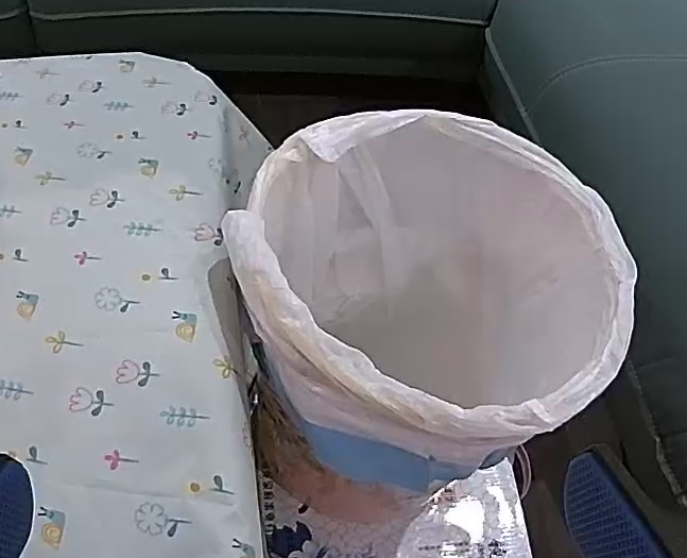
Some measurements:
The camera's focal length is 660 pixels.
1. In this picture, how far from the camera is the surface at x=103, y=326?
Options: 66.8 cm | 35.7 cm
35.7 cm
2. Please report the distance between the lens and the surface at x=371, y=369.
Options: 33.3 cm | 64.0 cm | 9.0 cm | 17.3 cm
33.3 cm
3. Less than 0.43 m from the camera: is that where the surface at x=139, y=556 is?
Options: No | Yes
Yes
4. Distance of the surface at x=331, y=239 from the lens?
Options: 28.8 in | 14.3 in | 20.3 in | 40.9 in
20.3 in
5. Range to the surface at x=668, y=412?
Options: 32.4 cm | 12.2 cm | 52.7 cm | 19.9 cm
52.7 cm
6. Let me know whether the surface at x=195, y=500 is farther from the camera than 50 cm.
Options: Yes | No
No
